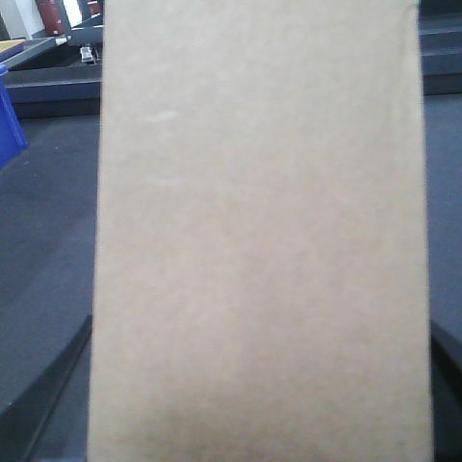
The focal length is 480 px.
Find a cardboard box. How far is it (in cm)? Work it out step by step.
Position in the image: (261, 242)
Edges: (97, 231), (426, 231)
Size in the image = 426 − 97 = 329 px
True size ≈ 5.5 cm
Depth = focal length × true size ÷ size in the image = 480 × 5.5 ÷ 329 = 8.0 cm
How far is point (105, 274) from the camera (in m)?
0.083
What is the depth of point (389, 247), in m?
0.079
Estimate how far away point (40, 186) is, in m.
0.875
